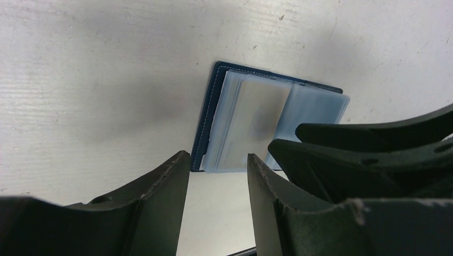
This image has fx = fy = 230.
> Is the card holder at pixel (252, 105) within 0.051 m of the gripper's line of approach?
Yes
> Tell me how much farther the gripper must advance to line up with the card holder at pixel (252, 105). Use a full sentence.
The axial distance from the jaws to the card holder at pixel (252, 105) is 69 mm.
